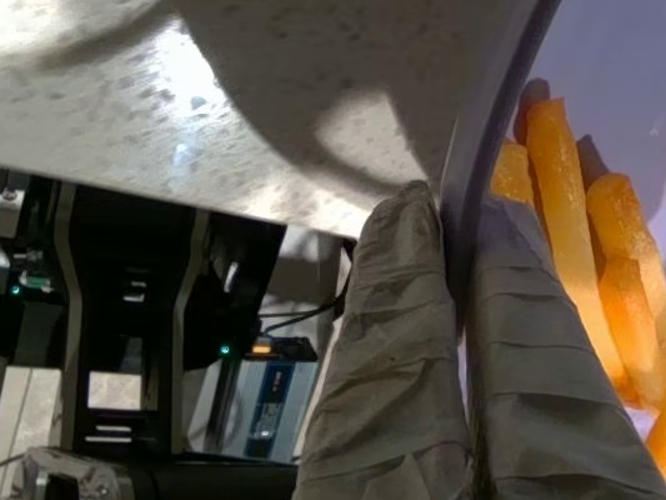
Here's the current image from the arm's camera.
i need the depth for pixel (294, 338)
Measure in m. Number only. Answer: 0.990
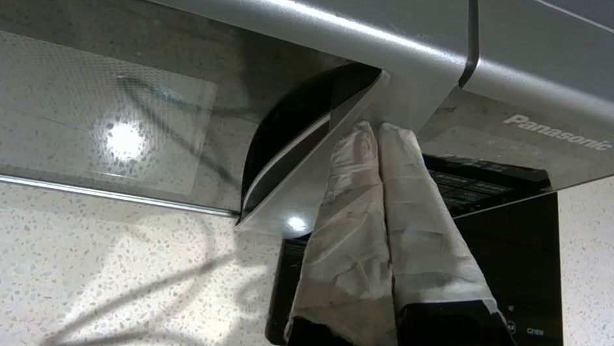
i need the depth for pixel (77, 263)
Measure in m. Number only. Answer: 0.303
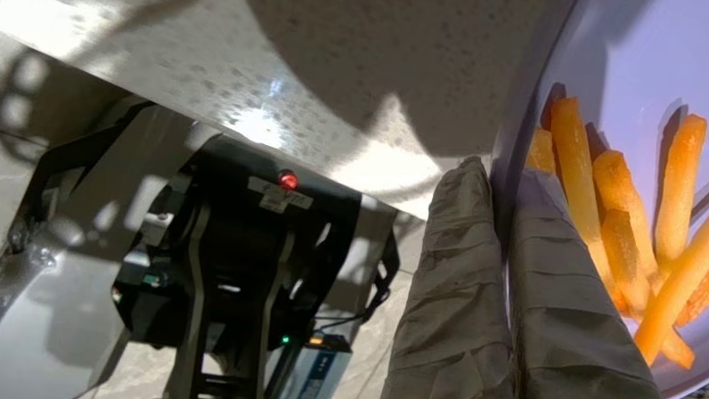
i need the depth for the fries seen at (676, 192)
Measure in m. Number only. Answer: 0.155
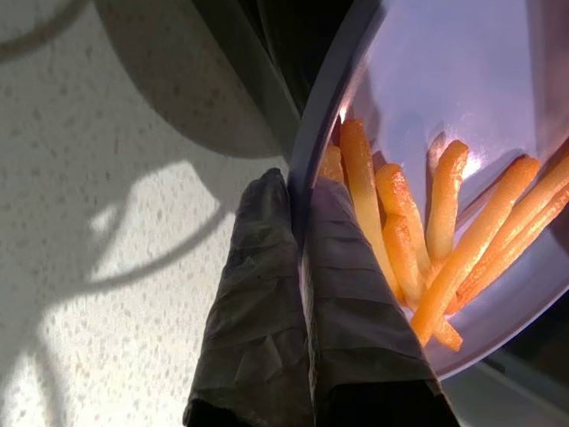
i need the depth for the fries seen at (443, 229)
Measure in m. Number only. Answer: 0.173
